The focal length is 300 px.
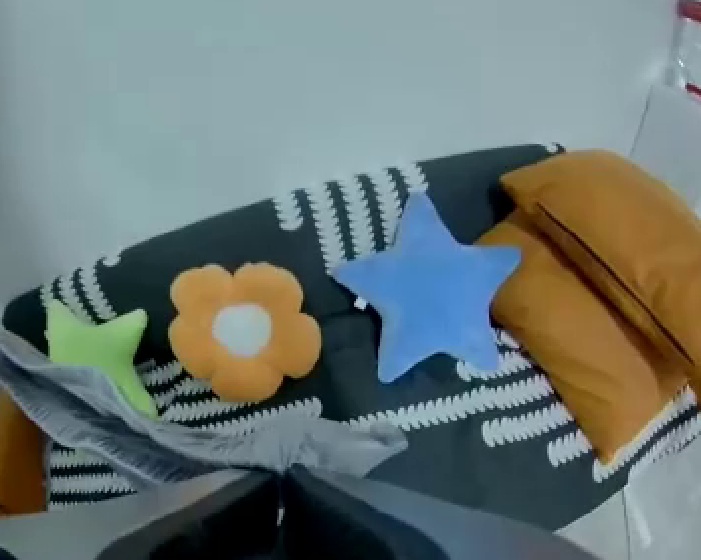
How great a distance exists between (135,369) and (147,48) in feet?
2.39

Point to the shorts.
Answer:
(139, 436)

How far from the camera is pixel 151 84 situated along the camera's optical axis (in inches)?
15.66

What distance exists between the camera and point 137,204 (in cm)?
52.0

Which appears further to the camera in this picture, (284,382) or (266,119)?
(284,382)

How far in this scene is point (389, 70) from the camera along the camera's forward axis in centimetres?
52.5

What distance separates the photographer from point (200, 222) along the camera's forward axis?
0.59 m

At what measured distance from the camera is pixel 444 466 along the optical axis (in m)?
0.48

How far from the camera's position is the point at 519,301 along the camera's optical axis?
23.54 inches

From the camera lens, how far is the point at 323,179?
0.63 m

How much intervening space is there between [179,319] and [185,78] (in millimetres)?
473

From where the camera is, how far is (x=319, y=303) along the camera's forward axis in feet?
2.33

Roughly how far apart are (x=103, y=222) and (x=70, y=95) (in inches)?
10.69

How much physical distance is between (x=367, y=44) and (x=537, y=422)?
2.470ft

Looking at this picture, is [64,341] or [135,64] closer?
[135,64]

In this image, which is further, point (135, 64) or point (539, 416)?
point (539, 416)

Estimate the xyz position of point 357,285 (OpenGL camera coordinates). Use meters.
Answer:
(0.014, -0.012, -0.610)

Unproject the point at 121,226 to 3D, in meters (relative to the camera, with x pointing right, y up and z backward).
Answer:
(-0.487, 0.131, -0.534)
